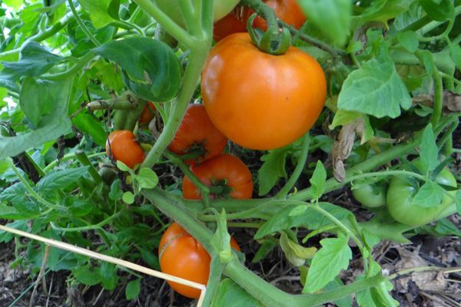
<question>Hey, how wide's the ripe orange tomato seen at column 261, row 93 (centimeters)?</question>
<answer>8.2 cm</answer>
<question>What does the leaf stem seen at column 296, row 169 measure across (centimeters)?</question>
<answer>0.6 cm</answer>
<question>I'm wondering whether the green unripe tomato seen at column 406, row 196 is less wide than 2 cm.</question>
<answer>Nope</answer>
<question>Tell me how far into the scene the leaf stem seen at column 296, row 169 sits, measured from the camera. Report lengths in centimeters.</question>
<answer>50.9 cm</answer>
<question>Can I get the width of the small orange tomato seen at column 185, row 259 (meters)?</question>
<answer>0.062 m</answer>
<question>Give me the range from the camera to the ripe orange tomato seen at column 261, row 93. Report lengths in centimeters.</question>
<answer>41.9 cm</answer>
